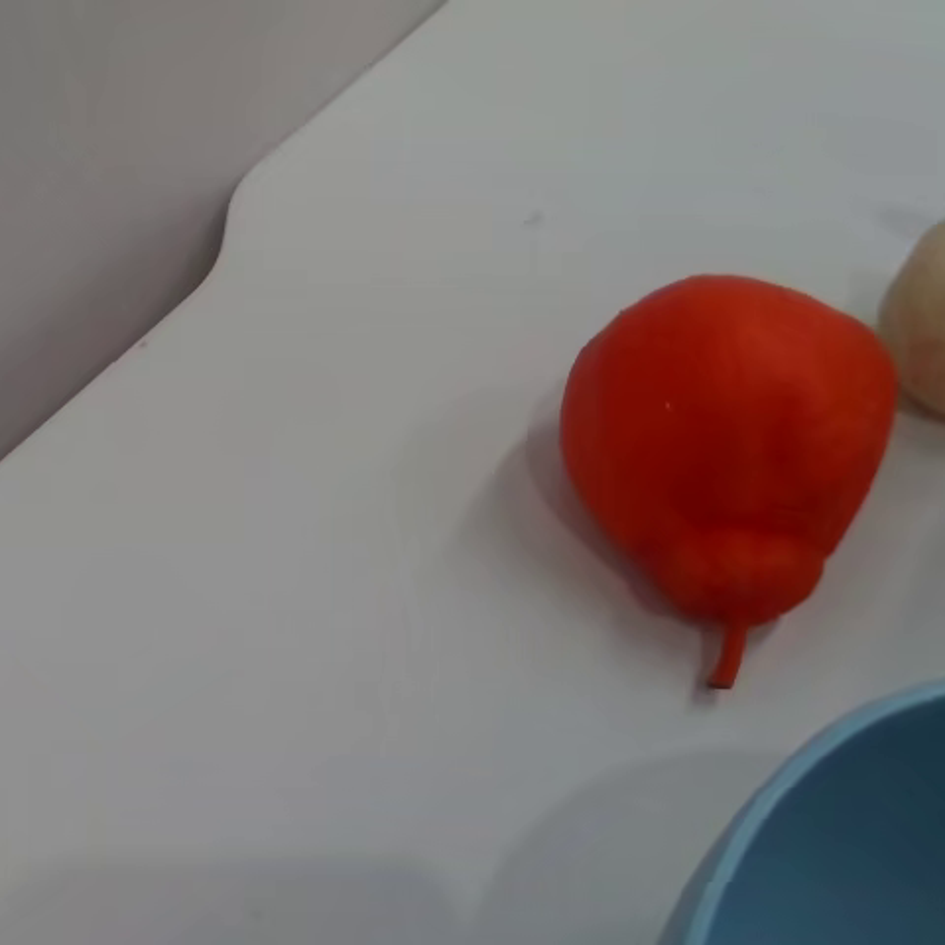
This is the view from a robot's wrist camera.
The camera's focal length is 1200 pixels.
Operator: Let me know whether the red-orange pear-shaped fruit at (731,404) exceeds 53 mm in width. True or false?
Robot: true
